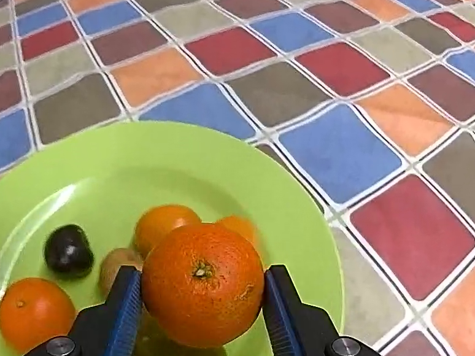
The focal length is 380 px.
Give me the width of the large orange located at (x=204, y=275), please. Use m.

0.037 metres

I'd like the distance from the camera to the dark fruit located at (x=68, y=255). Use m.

0.181 metres

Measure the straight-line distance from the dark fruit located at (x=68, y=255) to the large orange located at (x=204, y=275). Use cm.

10.2 centimetres

